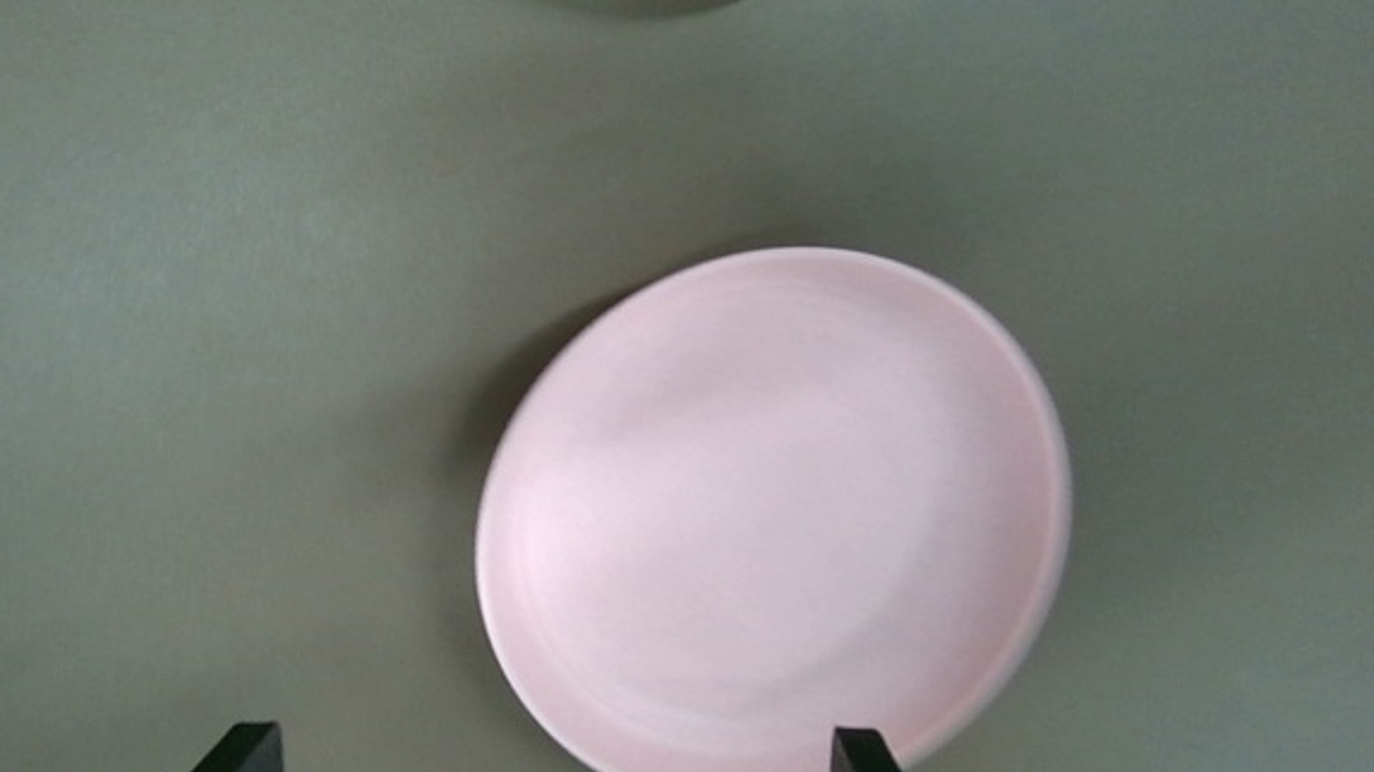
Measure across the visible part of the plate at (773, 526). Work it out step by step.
Physical size ≈ 20.3 cm
Edges: (489, 640), (1057, 413)
Apparent size = sqrt((1057 - 489)^2 + (640 - 413)^2) = 612 px
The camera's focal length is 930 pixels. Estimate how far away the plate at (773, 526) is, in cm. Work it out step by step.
Depth = focal length * physical size / apparent size = 930 * 20.3 / 612 = 30.8 cm
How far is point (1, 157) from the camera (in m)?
0.259
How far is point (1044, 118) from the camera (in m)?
0.305
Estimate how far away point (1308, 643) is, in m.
0.377
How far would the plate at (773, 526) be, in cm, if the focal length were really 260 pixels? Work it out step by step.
Depth = focal length * physical size / apparent size = 260 * 20.3 / 612 = 8.6 cm
